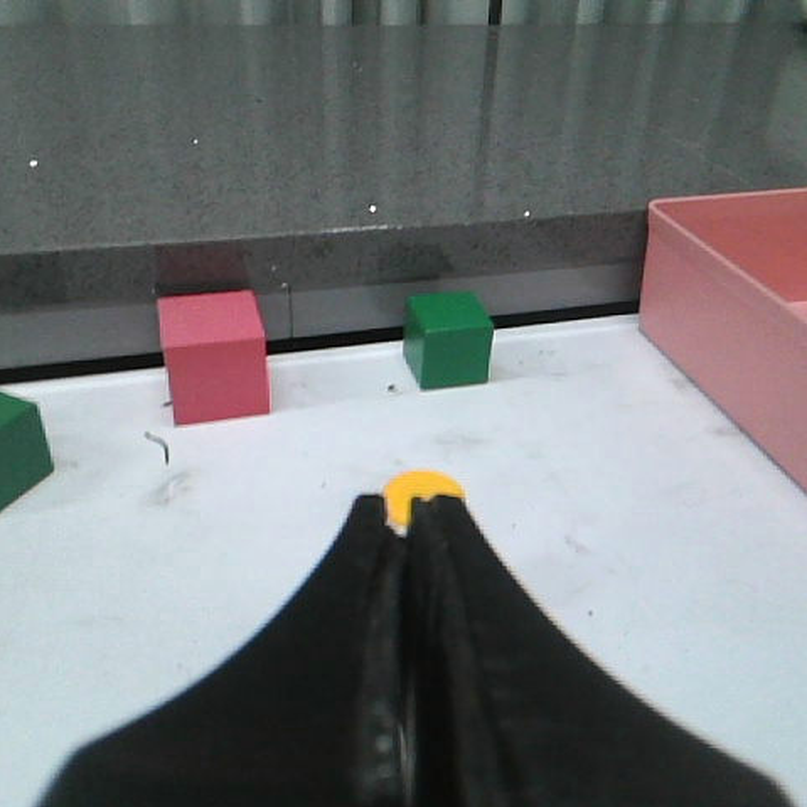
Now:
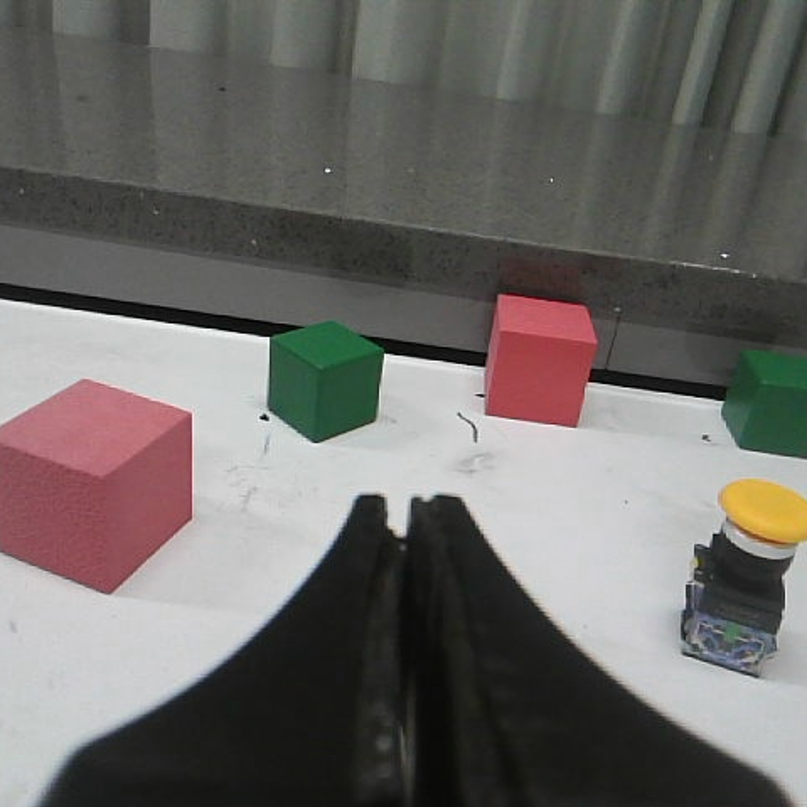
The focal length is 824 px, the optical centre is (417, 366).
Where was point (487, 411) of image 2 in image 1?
[177, 422]
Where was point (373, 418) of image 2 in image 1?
[50, 470]
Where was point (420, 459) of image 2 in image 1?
[110, 504]
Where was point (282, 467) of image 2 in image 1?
out of view
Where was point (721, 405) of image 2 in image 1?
[402, 346]
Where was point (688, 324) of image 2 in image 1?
[354, 281]
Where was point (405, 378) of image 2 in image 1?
[78, 407]
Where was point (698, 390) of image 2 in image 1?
[380, 334]
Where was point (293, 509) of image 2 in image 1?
out of view
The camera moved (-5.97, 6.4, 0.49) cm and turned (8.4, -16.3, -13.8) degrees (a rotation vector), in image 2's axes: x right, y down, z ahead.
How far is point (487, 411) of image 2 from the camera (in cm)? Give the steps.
Same point in image 1: (177, 422)
Lens distortion: small
With the camera's turn undone = (177, 422) rotated by (-8.4, 16.3, 13.8) degrees = (394, 510)
Disparity in y = 510 - 411 = 99 px
Pixels from centre = 510 - 366 = 144 px
Depth = (focal length * move down - pixels from centre * move ahead) / disparity = (824 * 6.4 - 144 * 0.49) / 99 = (5273.6 - 70.56) / 99 = 5203.04 / 99 = 52.6 cm
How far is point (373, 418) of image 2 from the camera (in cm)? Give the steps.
Same point in image 1: (50, 470)
Lens distortion: small
With the camera's turn undone = (50, 470) rotated by (-8.4, 16.3, 13.8) degrees = (272, 522)
Disparity in y = 522 - 418 = 104 px
Pixels from centre = 522 - 366 = 156 px
Depth = (focal length * move down - pixels from centre * move ahead) / disparity = (824 * 6.4 - 156 * 0.49) / 104 = (5273.6 - 76.44) / 104 = 5197.16 / 104 = 50.0 cm
